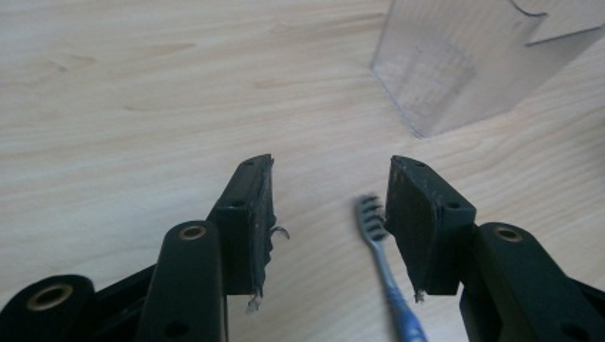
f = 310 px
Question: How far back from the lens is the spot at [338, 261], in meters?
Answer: 0.179 m.

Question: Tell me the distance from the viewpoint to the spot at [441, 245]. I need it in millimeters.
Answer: 75 mm.

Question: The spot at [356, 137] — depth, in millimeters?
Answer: 221 mm.

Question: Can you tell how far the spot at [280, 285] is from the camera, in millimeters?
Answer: 169 mm.

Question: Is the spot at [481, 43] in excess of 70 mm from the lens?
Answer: Yes.

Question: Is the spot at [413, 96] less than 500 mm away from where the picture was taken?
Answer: Yes.

